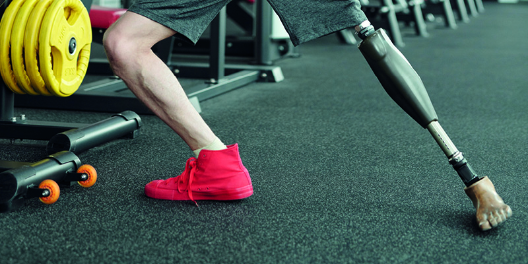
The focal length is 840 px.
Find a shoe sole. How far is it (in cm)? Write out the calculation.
Pixel: (200, 195)
Edge pixels: (144, 193), (251, 193)
Apparent size = 251 - 144 = 107 px
Actual size ≈ 27.5 cm
Depth = focal length * actual size / apparent size = 840 * 27.5 / 107 = 215.9 cm
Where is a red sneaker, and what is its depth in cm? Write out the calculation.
Pixel: (206, 178)
Edge pixels: (144, 191), (246, 170)
Apparent size = sqrt((246 - 144)^2 + (191 - 170)^2) = 104 px
Actual size ≈ 26.5 cm
Depth = focal length * actual size / apparent size = 840 * 26.5 / 104 = 214.0 cm
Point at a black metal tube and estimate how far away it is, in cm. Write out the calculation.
Pixel: (95, 133)
Edge pixels: (46, 148), (140, 119)
Apparent size = sqrt((140 - 46)^2 + (148 - 119)^2) = 98 px
Actual size ≈ 30.0 cm
Depth = focal length * actual size / apparent size = 840 * 30.0 / 98 = 257.1 cm
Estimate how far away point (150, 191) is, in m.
2.19
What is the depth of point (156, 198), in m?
2.18
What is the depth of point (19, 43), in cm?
229.1
